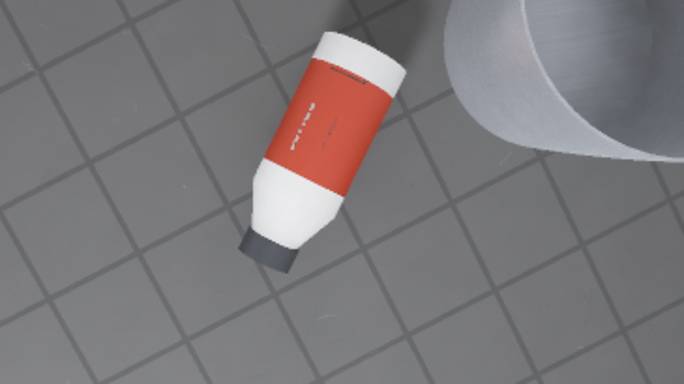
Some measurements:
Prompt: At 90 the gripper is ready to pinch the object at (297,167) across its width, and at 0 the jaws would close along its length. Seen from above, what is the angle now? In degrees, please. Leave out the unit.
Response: 64

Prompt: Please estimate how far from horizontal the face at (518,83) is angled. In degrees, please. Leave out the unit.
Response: 88

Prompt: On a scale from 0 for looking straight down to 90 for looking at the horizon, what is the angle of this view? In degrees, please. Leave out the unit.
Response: 6

